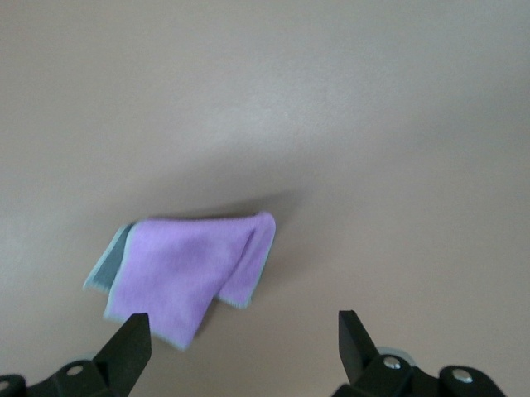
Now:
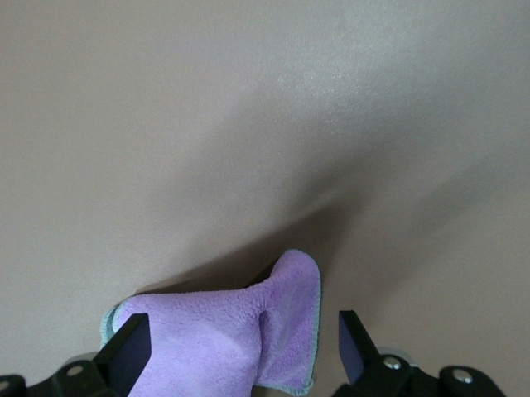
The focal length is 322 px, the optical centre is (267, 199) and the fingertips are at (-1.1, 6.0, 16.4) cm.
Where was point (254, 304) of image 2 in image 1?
[248, 226]
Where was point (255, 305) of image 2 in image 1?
[249, 227]
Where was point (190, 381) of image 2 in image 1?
[172, 285]
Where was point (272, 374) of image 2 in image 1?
[230, 287]
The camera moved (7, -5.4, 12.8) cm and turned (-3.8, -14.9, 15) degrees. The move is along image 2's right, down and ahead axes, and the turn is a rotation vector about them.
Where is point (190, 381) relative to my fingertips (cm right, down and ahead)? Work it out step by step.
In image 1: (172, 285)
Lens distortion: small
Without the rotation = (172, 285) rotated by (3.8, 14.9, -15) degrees = (280, 270)
Disparity in y = 270 - 381 = -111 px
Pixels from centre = 270 - 199 = 71 px
Depth = (focal length * move down - pixels from centre * move ahead) / disparity = (322 * (-5.4) - 71 * 12.8) / (-111) = (-1738.8 - 908.8) / (-111) = -2647.6 / (-111) = 23.9 cm
Right of the camera ~ -5.7 cm
Down from the camera ~ 13.7 cm
Offset = (right, down, depth) - fingertips = (-5.7, 13.7, 23.9) - (-1.1, 6.0, 16.4) = (-4.6, 7.7, 7.5) cm
Between the fingers? no
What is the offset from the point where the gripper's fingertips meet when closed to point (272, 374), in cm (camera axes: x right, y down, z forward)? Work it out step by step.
In image 1: (230, 287)
Lens distortion: small
Without the rotation = (230, 287) rotated by (3.8, 14.9, -15) degrees = (335, 261)
Disparity in y = 261 - 374 = -113 px
Pixels from centre = 261 - 199 = 62 px
Depth = (focal length * move down - pixels from centre * move ahead) / disparity = (322 * (-5.4) - 62 * 12.8) / (-113) = (-1738.8 - 793.6) / (-113) = -2532.4 / (-113) = 22.4 cm
Right of the camera = (x - centre x) * depth / focal length = (272 - 267) * 22.4 / 322 = 0.3 cm
Down from the camera = (y - centre y) * depth / focal length = (374 - 199) * 22.4 / 322 = 12.2 cm
Offset = (right, down, depth) - fingertips = (0.3, 12.2, 22.4) - (-1.1, 6.0, 16.4) = (1.4, 6.2, 6.0) cm
Between the fingers? no
